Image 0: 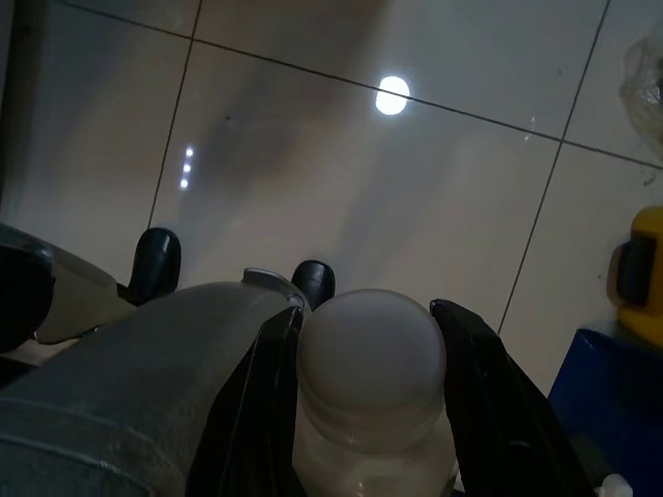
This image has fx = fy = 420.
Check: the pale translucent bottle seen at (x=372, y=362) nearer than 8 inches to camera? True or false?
true

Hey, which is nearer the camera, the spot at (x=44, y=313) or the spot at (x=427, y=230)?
the spot at (x=44, y=313)

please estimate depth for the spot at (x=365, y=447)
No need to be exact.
4 inches

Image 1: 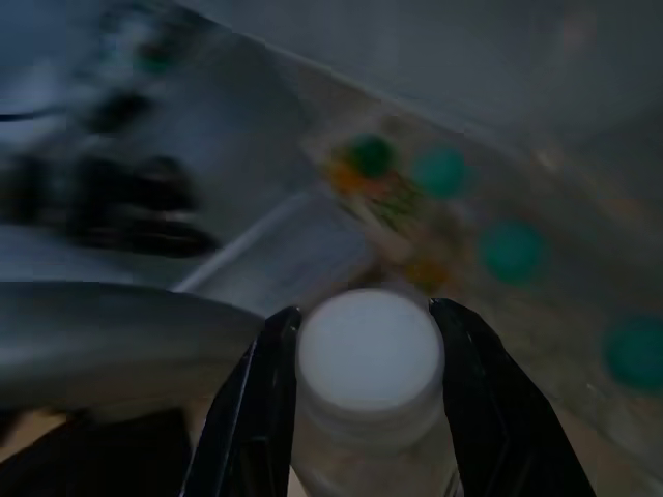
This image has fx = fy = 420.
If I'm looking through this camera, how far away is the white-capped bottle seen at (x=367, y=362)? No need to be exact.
3 inches

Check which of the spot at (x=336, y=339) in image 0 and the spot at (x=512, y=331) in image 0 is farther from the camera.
the spot at (x=512, y=331) in image 0

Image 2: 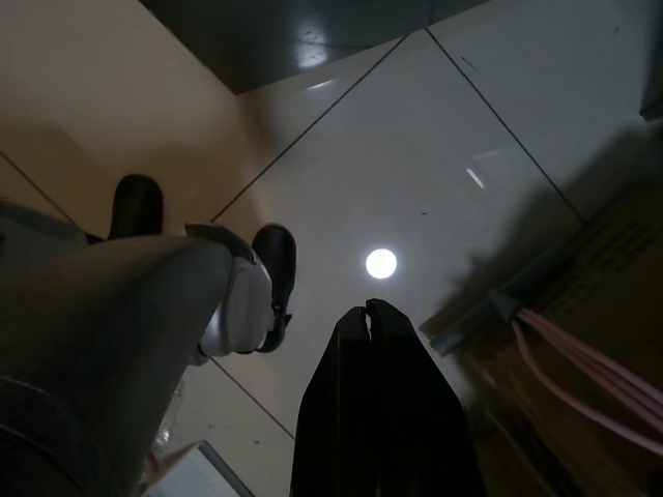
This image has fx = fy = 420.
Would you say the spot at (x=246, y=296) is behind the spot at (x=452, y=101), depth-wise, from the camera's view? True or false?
false

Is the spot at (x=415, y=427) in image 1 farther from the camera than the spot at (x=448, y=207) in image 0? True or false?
false

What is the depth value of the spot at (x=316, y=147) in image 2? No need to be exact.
23 inches

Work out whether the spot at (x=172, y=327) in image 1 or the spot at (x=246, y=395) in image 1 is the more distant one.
the spot at (x=172, y=327) in image 1

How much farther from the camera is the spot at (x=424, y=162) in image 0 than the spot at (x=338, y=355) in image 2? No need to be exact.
21 inches

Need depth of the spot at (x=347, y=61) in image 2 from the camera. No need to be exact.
23 inches

